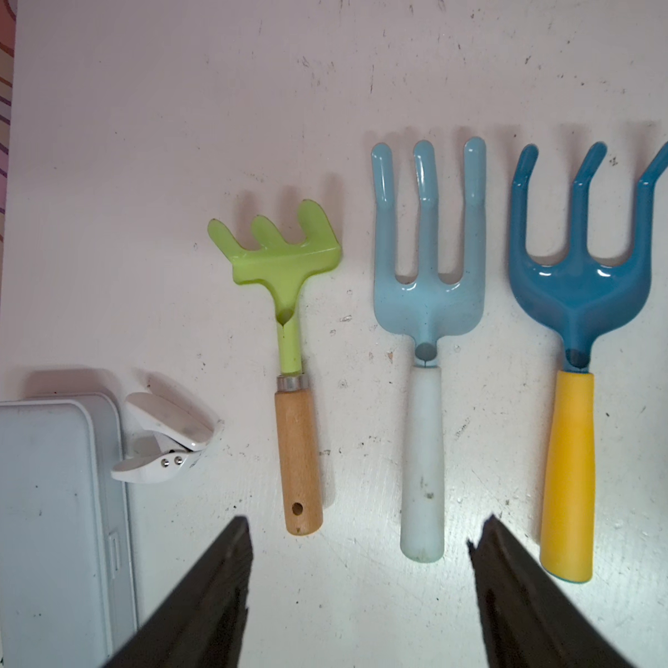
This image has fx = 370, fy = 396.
Swiping on a touchscreen showing this image from the lime-green rake seen at (296, 451) straight over to the white clip seen at (166, 440), would the swipe go right or left?
Answer: left
In a 1x2 grid whose cells are indexed by increasing x, which cell contains the white case seen at (57, 520), column 1 or column 0?
Answer: column 0
Suppose the robot wants the white case seen at (57, 520) dead centre in its view. Should it rotate the camera left or right?
Answer: left
Along the image's horizontal, which way should someone push the white clip seen at (166, 440) to move it toward the lime-green rake seen at (296, 451), left or right?
Answer: right
